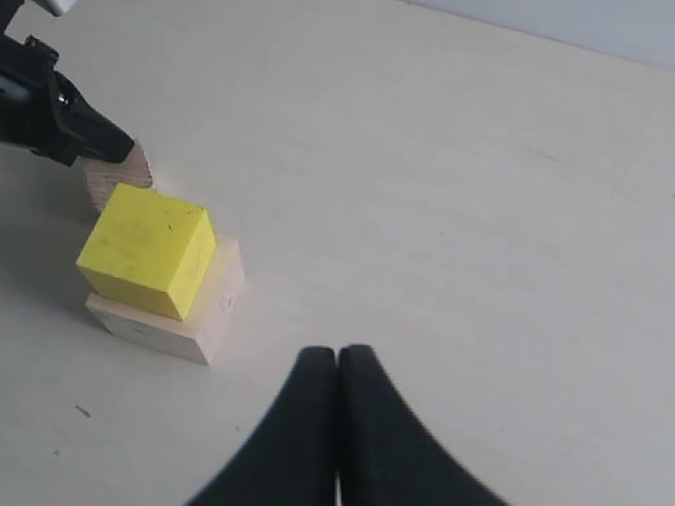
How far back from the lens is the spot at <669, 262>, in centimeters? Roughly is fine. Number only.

56

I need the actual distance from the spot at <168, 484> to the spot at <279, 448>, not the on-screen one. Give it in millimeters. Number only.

431

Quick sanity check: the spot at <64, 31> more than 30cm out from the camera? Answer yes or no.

yes

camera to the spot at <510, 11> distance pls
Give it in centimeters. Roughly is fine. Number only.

64

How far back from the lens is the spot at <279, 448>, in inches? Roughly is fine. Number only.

3

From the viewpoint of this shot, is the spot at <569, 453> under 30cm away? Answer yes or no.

no

